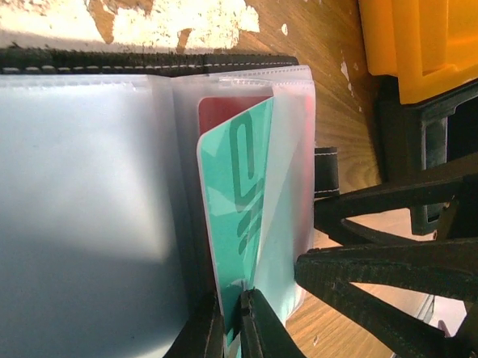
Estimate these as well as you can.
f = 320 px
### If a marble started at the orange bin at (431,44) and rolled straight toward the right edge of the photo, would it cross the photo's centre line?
no

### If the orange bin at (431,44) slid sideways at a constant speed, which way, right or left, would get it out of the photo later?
left

